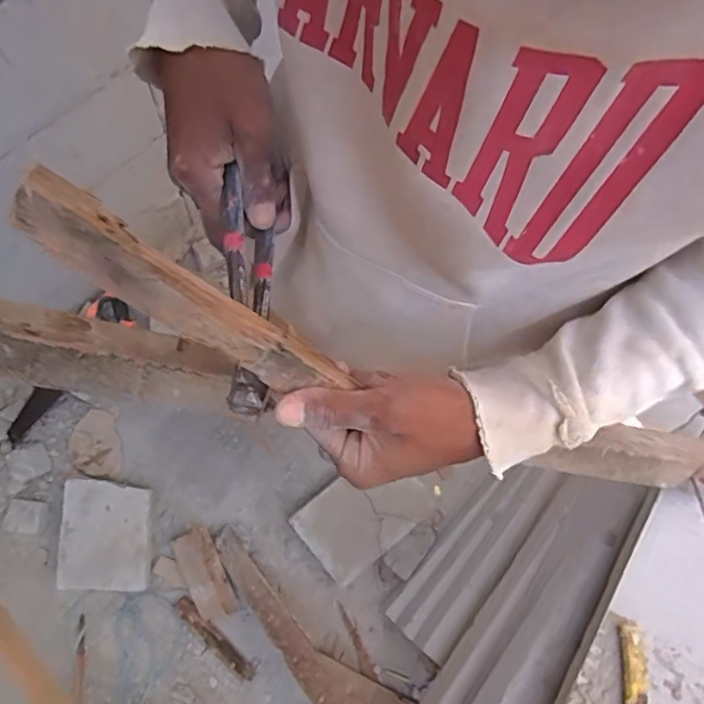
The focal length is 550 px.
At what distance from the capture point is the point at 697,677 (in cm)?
73.8

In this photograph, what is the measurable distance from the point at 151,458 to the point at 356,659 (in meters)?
0.68

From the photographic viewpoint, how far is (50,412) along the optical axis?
51.27 inches

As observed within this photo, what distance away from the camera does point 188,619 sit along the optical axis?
49.23 inches

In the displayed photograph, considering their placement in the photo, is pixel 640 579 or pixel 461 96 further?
pixel 640 579

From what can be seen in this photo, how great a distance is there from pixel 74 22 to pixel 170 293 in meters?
0.68

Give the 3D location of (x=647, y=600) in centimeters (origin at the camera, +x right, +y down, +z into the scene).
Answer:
(38.7, 33.3, 77.9)

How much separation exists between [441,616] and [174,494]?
67.2cm

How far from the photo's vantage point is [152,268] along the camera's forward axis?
0.917 ft

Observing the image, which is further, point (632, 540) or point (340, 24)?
point (632, 540)

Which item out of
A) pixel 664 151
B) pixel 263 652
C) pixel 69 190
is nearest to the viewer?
pixel 664 151

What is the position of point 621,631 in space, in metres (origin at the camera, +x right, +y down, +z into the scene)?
(0.349, 0.370, 0.765)

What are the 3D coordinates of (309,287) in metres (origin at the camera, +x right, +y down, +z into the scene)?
(-0.038, -0.053, 0.465)

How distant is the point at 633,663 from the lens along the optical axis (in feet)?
2.42

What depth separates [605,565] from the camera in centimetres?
89.1

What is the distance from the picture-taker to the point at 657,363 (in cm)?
34.3

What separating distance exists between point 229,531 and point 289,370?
1.09 meters

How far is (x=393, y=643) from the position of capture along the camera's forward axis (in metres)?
1.31

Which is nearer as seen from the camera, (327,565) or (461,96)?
(461,96)

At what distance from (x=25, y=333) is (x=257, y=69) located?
0.26 meters

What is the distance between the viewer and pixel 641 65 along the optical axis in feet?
0.66

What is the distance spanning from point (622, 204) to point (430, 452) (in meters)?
0.16

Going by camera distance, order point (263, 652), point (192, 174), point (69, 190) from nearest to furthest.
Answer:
point (69, 190) → point (192, 174) → point (263, 652)
